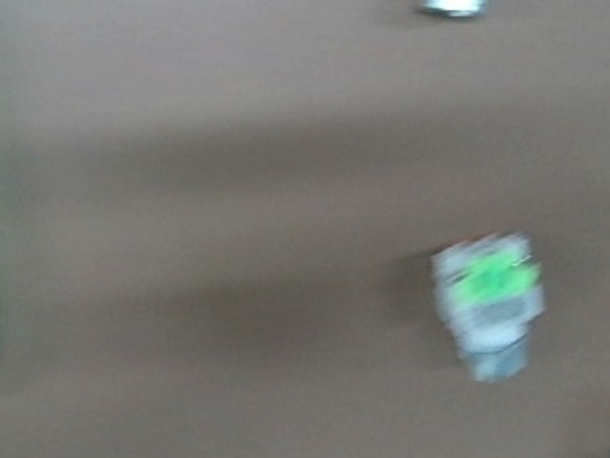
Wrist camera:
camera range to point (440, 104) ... 37.2 centimeters
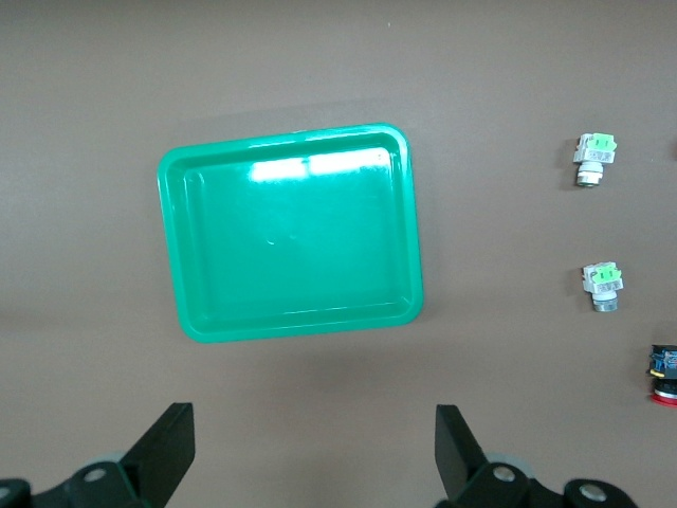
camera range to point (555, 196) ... 54.7 centimeters
